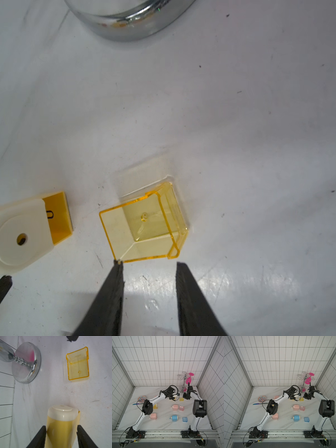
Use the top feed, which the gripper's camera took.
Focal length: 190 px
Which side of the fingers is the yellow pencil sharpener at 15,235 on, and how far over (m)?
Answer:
left: 0.104 m
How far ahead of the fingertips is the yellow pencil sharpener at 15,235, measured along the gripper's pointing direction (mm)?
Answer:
44 mm
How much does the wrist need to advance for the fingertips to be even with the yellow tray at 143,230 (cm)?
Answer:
7.3 cm
